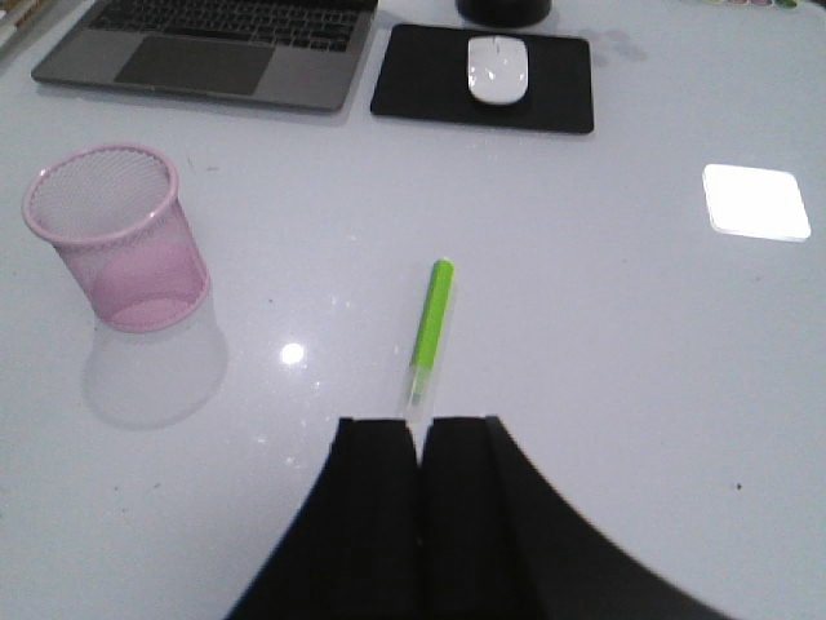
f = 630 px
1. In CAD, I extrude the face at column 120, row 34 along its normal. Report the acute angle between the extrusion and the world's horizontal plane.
89 degrees.
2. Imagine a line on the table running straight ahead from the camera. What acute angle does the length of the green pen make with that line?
11 degrees.
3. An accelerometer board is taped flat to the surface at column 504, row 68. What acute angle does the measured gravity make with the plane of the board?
85 degrees.
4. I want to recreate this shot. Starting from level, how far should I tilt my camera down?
54 degrees.
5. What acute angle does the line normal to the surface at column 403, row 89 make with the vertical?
1 degree.
